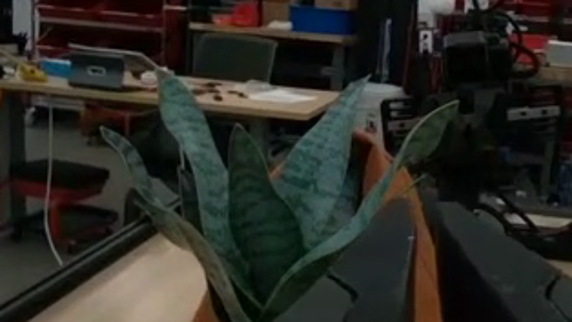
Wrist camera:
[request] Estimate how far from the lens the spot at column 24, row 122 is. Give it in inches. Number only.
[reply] 118.9
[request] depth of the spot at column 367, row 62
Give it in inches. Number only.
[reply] 153.4
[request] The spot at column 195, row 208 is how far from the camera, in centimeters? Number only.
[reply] 32.9
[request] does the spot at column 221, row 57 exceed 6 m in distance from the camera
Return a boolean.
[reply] False
